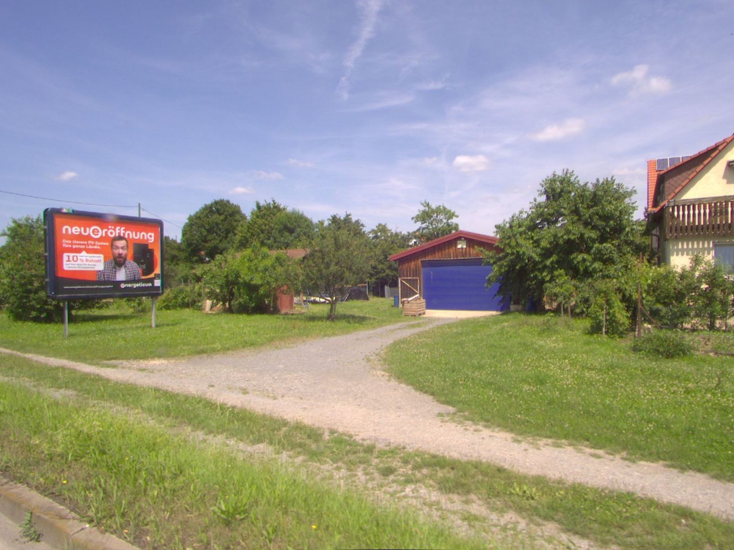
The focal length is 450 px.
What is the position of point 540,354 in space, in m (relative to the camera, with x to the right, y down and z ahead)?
(4.11, 1.81, 10.42)

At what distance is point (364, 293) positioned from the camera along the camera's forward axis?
42910 mm

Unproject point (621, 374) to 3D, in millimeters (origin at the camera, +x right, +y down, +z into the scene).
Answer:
(4729, 1772, 8124)

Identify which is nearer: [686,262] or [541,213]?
[686,262]

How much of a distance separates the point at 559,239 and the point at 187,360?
1628 centimetres

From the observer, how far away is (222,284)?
914 inches

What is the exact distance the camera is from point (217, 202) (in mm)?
63299

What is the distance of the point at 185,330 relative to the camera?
641 inches

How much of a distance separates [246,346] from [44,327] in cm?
911

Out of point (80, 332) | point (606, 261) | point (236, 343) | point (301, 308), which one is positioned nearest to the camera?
point (236, 343)

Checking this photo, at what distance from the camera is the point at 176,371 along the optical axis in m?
10.2

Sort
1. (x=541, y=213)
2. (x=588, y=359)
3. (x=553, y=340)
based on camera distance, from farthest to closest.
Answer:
1. (x=541, y=213)
2. (x=553, y=340)
3. (x=588, y=359)

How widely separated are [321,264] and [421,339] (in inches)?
281

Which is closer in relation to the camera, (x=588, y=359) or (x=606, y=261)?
(x=588, y=359)

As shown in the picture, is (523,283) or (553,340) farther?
(523,283)

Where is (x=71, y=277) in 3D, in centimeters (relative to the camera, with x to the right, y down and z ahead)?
(-966, 7, 1526)

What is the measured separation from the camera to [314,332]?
17273mm

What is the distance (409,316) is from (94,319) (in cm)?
1580

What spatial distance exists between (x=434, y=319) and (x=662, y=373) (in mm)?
16528

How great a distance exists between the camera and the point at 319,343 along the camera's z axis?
1478 centimetres

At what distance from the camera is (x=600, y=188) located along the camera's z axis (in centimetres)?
2324

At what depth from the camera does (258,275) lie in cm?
2280

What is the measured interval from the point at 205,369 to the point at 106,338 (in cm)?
584
